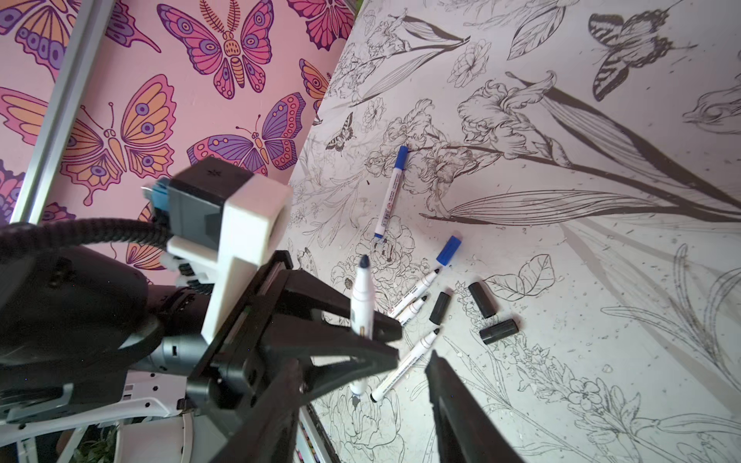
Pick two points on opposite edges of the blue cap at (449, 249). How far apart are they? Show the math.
Actual size ≈ 3.5 cm
Opposite edges: (440, 263), (457, 238)
Size in pixels = sqrt((457 - 440)^2 + (263 - 238)^2) = 30 px
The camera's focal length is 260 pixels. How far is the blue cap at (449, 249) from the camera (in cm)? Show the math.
Distance from the camera = focal length * actual size / size in pixels = 260 * 3.5 / 30 = 30.3 cm
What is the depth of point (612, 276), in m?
0.22
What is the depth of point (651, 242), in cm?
21.0
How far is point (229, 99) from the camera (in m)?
0.58
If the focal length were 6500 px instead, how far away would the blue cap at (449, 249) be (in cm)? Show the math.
Distance from the camera = focal length * actual size / size in pixels = 6500 * 3.5 / 30 = 758.3 cm
